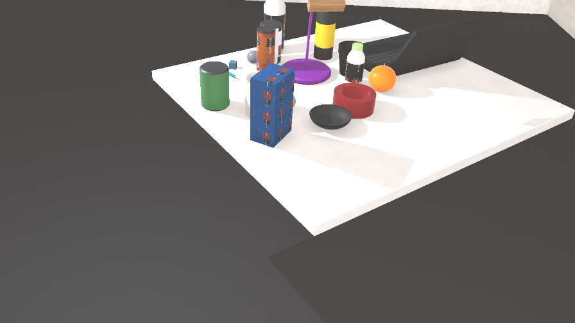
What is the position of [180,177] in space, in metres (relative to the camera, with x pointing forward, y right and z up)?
(2.499, -0.499, -0.073)

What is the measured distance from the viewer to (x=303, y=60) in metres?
1.621

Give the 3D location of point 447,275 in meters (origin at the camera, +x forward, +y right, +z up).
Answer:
(2.067, 0.618, -0.440)

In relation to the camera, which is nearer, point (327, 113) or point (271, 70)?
point (271, 70)

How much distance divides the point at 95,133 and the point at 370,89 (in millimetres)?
1814

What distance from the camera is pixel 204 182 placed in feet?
8.120

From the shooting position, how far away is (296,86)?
1.517m

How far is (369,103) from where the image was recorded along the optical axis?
1.370 meters

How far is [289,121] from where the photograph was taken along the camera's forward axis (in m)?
1.291

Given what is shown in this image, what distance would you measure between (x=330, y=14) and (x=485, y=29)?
0.467 meters

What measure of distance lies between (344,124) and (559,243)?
143.7 cm

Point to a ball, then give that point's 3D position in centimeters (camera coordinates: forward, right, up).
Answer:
(252, 56), at (160.2, -10.5, 31.4)

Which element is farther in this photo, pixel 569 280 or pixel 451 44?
pixel 569 280

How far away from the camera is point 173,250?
2.106 meters

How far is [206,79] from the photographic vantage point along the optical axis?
133.1 centimetres

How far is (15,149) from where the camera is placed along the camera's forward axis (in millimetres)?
2619

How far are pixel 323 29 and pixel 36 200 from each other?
1.495 metres

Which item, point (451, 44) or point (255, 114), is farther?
point (451, 44)

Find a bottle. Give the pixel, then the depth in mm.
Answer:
(355, 64), 1488 mm
